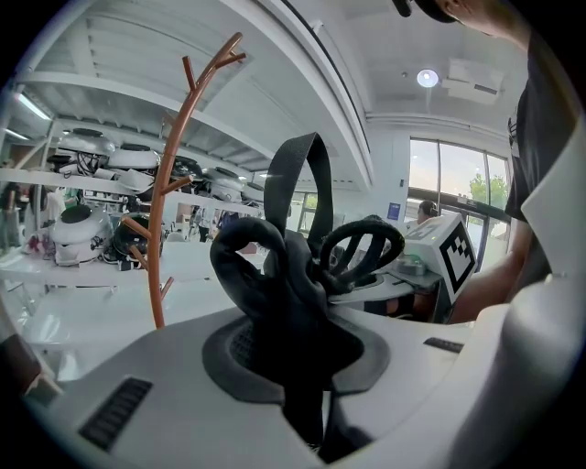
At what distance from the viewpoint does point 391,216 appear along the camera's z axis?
142.13 inches

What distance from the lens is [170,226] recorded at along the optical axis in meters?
3.482

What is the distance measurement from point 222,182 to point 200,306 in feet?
3.250

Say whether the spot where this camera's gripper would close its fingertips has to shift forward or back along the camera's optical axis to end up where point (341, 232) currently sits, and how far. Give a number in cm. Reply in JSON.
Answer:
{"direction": "back", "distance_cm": 2.8}

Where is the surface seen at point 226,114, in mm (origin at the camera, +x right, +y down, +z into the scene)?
(-1081, -1925, 1683)

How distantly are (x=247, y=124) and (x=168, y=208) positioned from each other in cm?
421.6

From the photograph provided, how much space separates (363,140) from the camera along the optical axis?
2.154 metres

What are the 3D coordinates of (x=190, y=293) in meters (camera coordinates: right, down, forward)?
(-0.934, 0.543, 1.031)

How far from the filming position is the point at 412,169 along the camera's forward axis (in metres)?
3.451

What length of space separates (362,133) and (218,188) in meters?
2.552

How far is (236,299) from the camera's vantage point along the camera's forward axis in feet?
0.256

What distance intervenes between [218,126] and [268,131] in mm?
2013

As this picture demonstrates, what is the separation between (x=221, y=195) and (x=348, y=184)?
422.1 centimetres

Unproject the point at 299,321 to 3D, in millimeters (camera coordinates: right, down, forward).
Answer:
(4, 57, 81)

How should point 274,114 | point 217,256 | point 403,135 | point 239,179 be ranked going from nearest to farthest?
point 217,256 < point 239,179 < point 274,114 < point 403,135

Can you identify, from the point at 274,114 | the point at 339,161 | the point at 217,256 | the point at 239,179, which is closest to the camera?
the point at 217,256

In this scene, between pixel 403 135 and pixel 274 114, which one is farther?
pixel 403 135

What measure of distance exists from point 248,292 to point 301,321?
0.039m

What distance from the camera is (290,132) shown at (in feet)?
6.925

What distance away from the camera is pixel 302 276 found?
8.2 cm

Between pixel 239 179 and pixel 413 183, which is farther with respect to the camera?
pixel 413 183

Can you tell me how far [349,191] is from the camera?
13.632 ft

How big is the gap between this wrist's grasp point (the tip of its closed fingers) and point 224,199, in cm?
81.4

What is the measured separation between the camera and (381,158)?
12.010 ft

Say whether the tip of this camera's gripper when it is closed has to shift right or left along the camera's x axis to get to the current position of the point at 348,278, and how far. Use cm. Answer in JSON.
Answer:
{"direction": "right", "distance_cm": 3.1}

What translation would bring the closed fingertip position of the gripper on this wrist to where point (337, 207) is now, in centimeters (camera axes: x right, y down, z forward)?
(137.8, -89.7, 417.3)

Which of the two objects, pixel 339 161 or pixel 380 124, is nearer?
pixel 339 161
